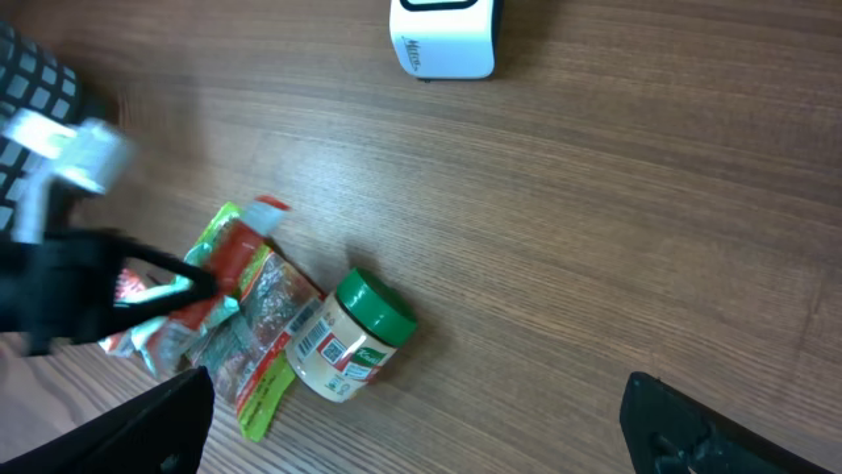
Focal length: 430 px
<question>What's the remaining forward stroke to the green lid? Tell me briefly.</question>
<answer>Around 17.7cm forward.</answer>
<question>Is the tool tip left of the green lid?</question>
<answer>no</answer>
